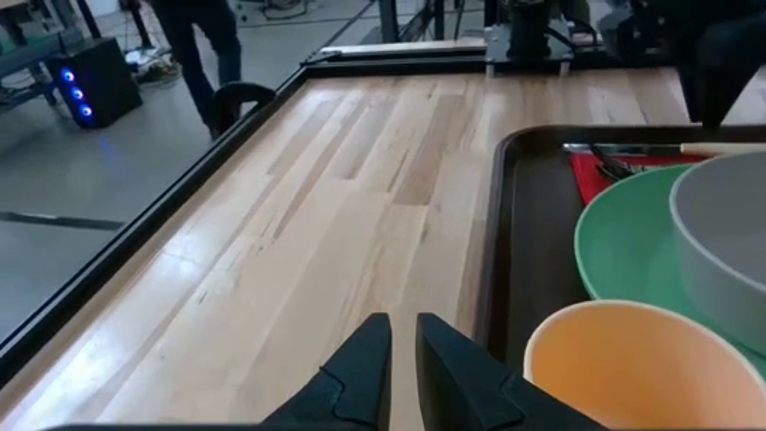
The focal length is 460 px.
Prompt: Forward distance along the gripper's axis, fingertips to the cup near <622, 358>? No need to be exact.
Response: 4 in

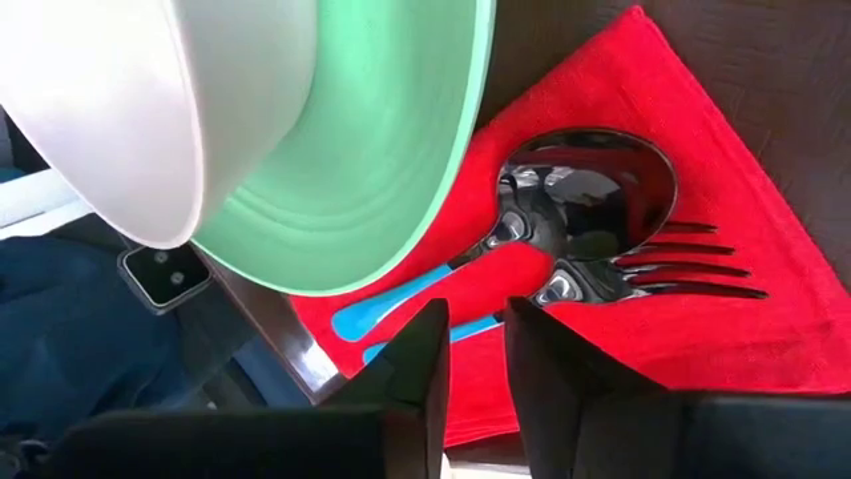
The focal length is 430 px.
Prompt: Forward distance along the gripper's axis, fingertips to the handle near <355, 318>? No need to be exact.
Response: 4 in

